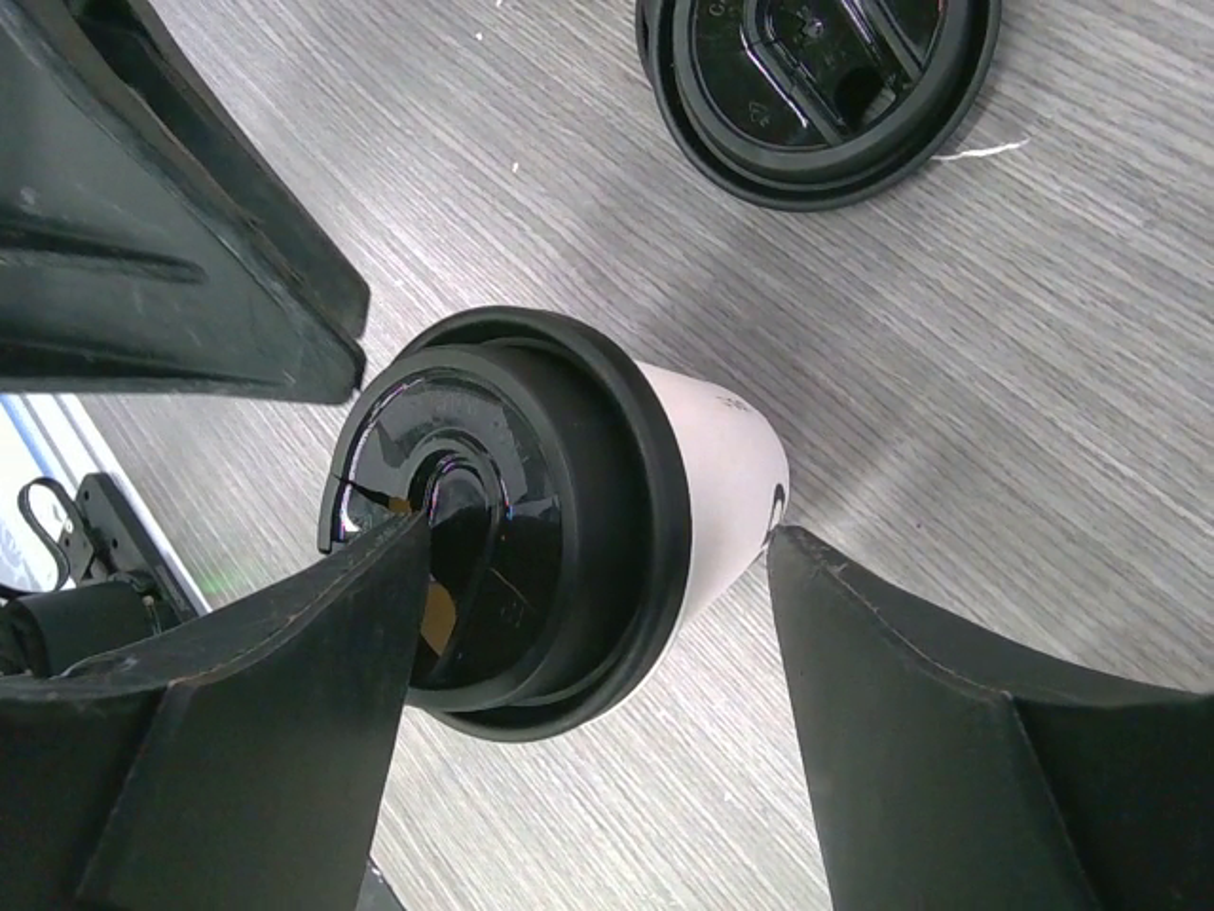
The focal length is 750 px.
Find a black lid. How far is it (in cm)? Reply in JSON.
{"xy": [807, 103], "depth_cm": 18.8}
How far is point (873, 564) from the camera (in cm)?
22.4
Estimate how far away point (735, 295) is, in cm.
24.2
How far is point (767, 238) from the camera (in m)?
0.235
